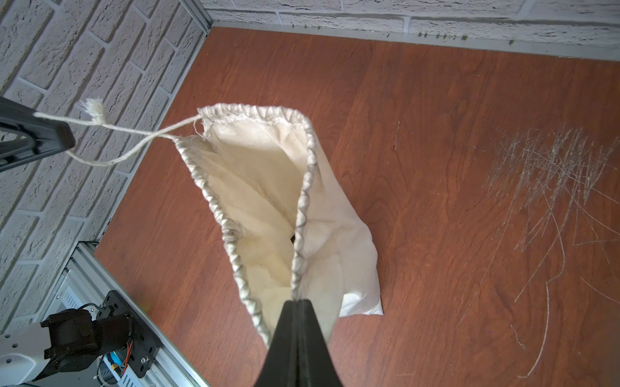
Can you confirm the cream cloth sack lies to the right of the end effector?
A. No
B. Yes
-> A
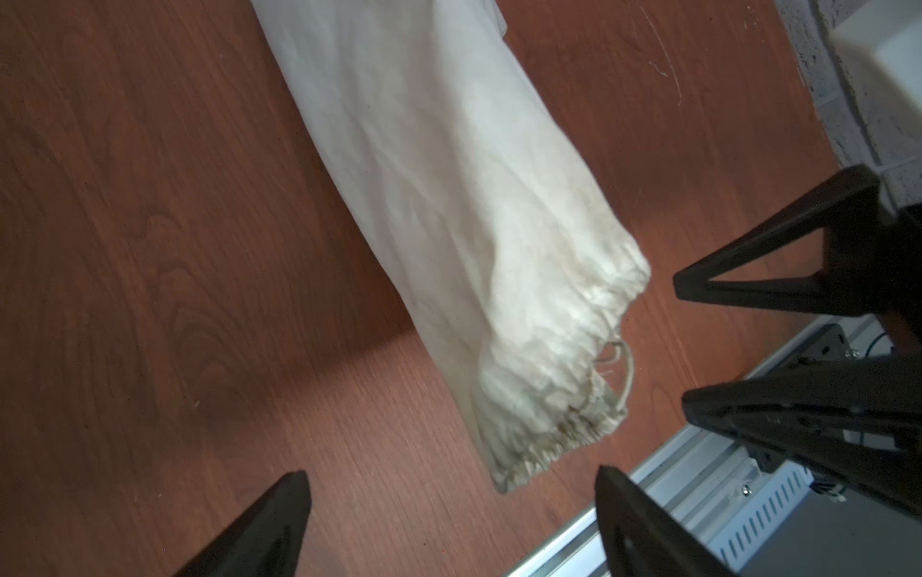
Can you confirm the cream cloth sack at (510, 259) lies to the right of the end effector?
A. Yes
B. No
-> A
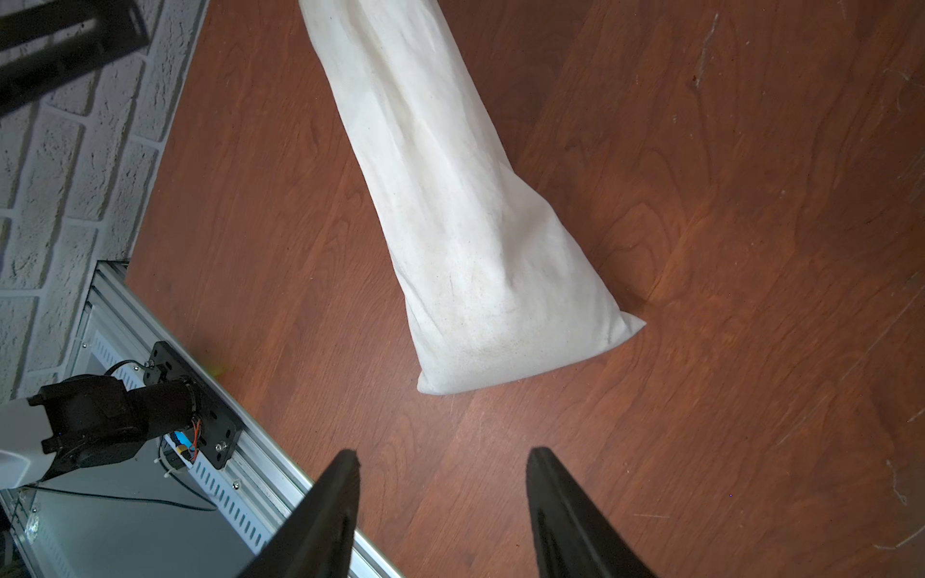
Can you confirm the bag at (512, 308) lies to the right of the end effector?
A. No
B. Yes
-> B
